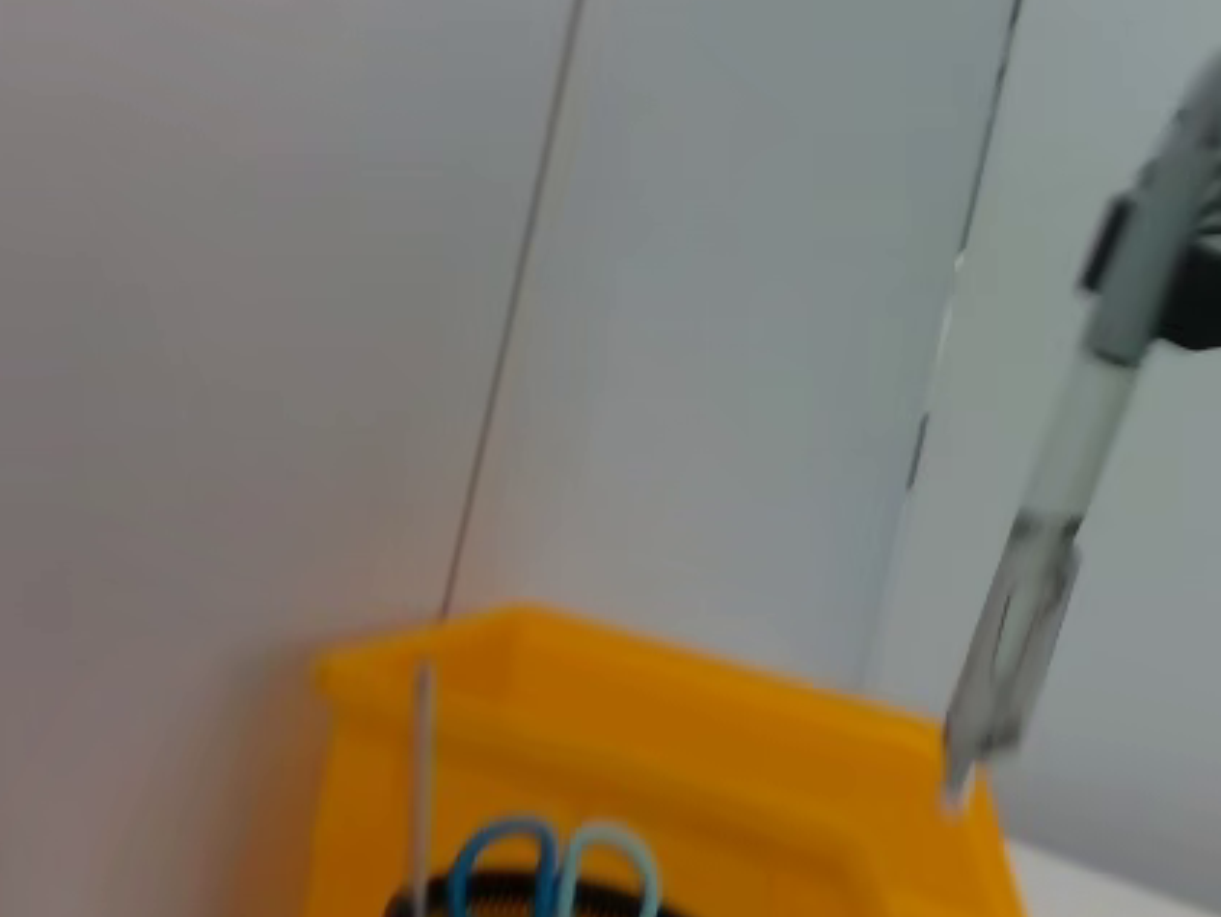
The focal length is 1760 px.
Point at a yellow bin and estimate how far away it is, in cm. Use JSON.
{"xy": [849, 837], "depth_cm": 49.2}
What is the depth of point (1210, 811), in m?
0.940
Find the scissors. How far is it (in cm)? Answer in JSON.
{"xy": [559, 866], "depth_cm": 44.5}
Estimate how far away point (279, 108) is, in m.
0.517
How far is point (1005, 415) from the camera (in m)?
0.976
